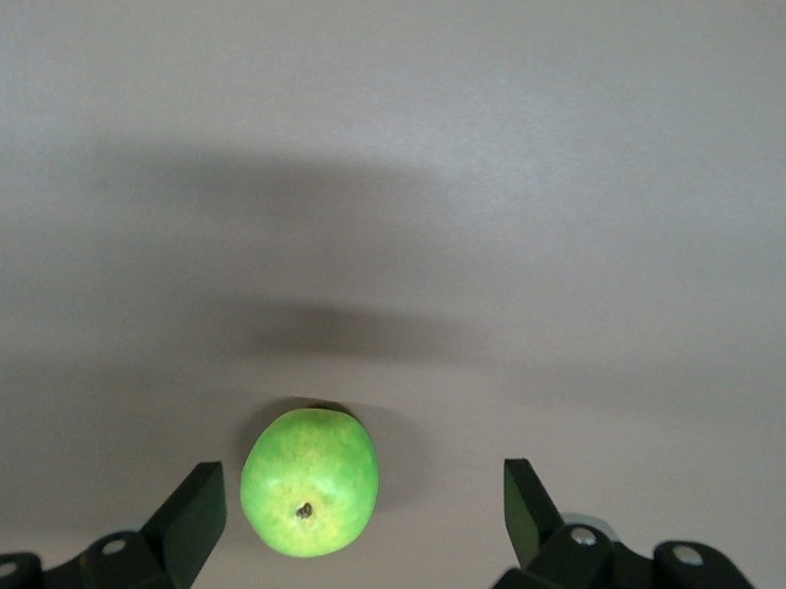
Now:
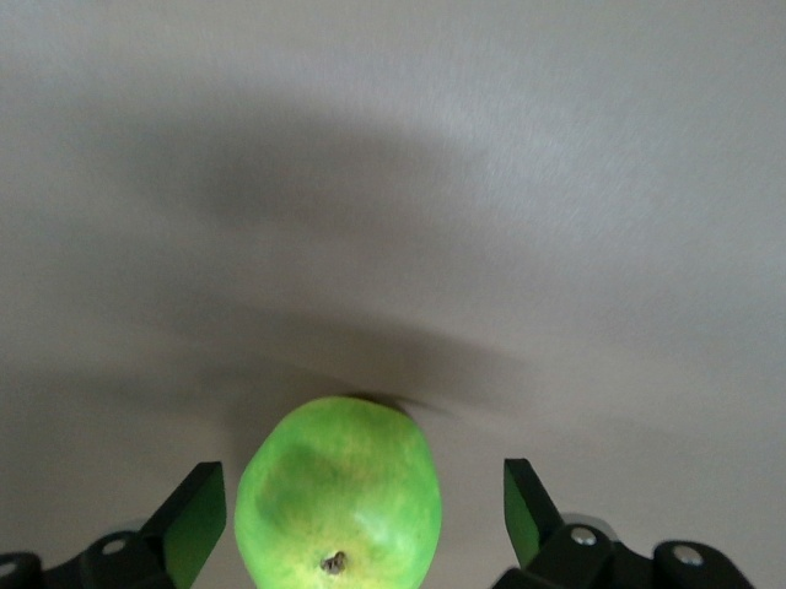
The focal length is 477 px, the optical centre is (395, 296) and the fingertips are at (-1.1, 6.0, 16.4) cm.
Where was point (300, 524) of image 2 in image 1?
[277, 489]
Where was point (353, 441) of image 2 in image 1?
[305, 434]
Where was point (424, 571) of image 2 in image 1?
[366, 510]
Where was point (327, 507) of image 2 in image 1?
[292, 475]
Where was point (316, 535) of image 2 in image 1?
[288, 494]
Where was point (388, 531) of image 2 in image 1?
[333, 485]
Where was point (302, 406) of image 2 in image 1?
[277, 418]
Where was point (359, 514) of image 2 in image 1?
[312, 477]
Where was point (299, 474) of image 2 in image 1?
[273, 459]
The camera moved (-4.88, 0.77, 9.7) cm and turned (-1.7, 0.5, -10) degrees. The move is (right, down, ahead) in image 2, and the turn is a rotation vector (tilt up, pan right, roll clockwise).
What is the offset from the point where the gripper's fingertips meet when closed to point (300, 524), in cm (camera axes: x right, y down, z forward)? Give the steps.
Same point in image 1: (277, 489)
Lens distortion: small
With the camera's turn undone = (277, 489) rotated by (1.7, -0.5, 10) degrees = (244, 450)
Parallax in y = 450 − 524 = -74 px
Pixels from centre = 450 − 296 = 154 px
Depth = (focal length × move down − pixels from centre × move ahead) / parallax = (477 × 0.77 − 154 × 9.7) / (-74) = (367.29 − 1493.8) / (-74) = -1126.51 / (-74) = 15.2 cm
Right of the camera = (x − centre x) × depth / focal length = (300 − 395) × 15.2 / 477 = -3.0 cm
Down from the camera = (y − centre y) × depth / focal length = (524 − 296) × 15.2 / 477 = 7.3 cm
From the fingertips = (right, down, depth) − fingertips = (-3.0, 7.3, 15.2) − (-1.1, 6.0, 16.4) = (-1.9, 1.3, -1.2) cm
Between the fingers? maybe
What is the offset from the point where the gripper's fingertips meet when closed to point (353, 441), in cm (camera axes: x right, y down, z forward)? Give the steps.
Same point in image 1: (305, 434)
Lens distortion: small
With the camera's turn undone = (305, 434) rotated by (1.7, -0.5, 10) degrees = (280, 401)
Parallax in x = 280 − 353 = -73 px
Pixels from centre = 280 − 395 = -115 px
Depth = (focal length × move right − pixels from centre × move ahead) / parallax = (477 × (-4.88) − (-115) × 9.7) / (-73) = (-2327.76 − (-1115.5)) / (-73) = -1212.26 / (-73) = 16.6 cm
Right of the camera = (x − centre x) × depth / focal length = (353 − 395) × 16.6 / 477 = -1.5 cm
Down from the camera = (y − centre y) × depth / focal length = (441 − 296) × 16.6 / 477 = 5.0 cm
From the fingertips = (right, down, depth) − fingertips = (-1.5, 5.0, 16.6) − (-1.1, 6.0, 16.4) = (-0.4, -1.0, 0.2) cm
Between the fingers? yes
